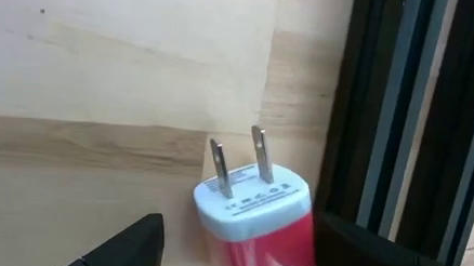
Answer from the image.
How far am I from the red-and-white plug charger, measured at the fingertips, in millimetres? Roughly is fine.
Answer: 18 millimetres
